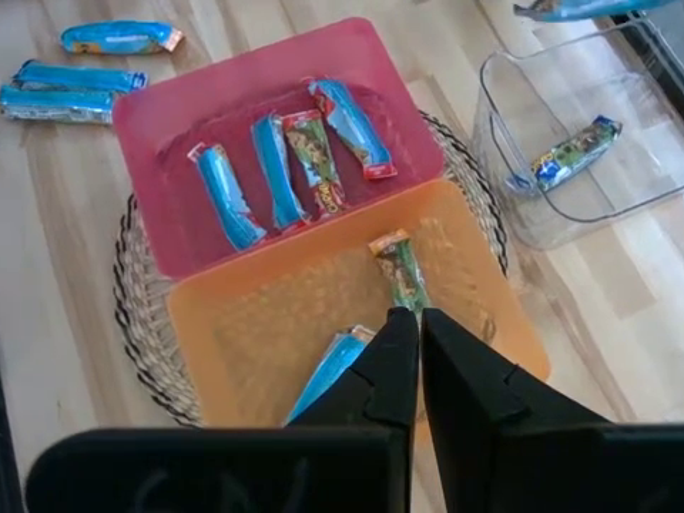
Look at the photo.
How far is the point at (379, 124) from me, looking through this camera? Round it. Write numbers in words.

forty-eight centimetres

I need the actual distance from the point at (399, 197) to the point at (580, 356), not the on-screen one. Round it. Write numbers in words.

twenty-two centimetres

Is the point at (244, 193) at less than 60 centimetres from the camera? Yes or no?

yes

Is the camera closer to the point at (116, 94) than to the point at (580, 356)? Yes or no?

no

Could you tell me how far apart the point at (379, 124) and the point at (39, 29) really are? Round it. Write numbers in words.

forty-one centimetres

Pick the farther one: the point at (399, 197) or the point at (39, 29).

the point at (39, 29)

How far does the camera sit from the point at (428, 352)? Round it. Write numbers in words.

nine centimetres

